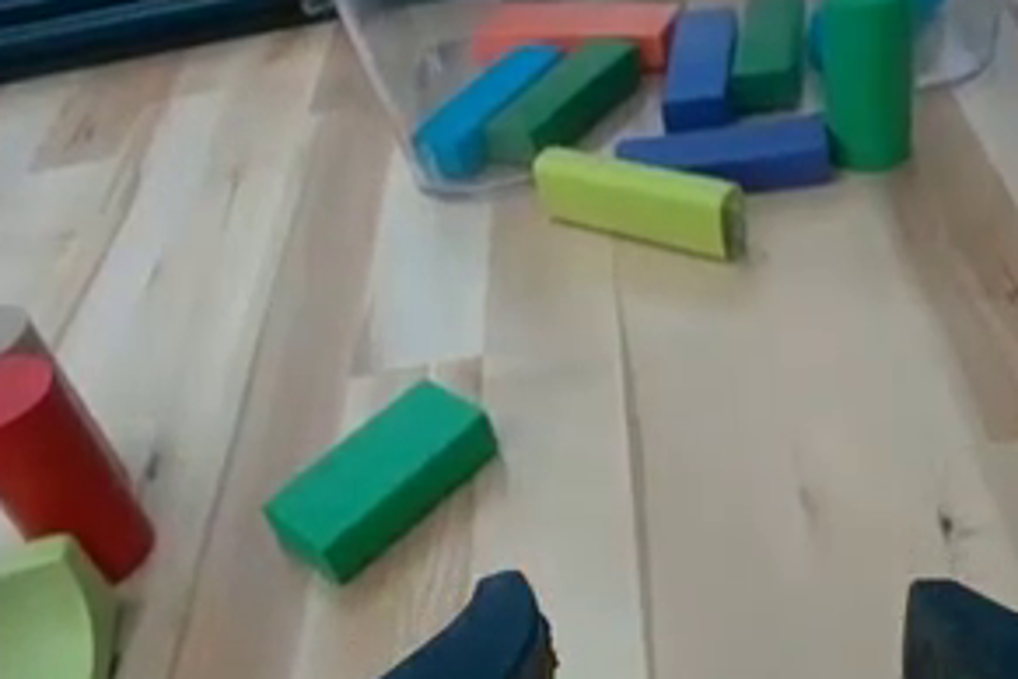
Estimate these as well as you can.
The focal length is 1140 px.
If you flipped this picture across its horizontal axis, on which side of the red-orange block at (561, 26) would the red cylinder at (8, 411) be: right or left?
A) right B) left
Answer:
B) left
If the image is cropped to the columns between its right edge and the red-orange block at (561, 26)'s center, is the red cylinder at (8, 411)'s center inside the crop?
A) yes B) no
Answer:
B) no
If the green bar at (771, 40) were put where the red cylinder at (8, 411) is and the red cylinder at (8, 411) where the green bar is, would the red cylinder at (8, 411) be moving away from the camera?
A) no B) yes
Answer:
B) yes
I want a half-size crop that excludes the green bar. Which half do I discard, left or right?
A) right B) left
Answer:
A) right
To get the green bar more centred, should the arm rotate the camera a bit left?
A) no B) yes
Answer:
A) no
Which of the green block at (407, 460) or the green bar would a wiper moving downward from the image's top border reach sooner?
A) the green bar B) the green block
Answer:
A) the green bar
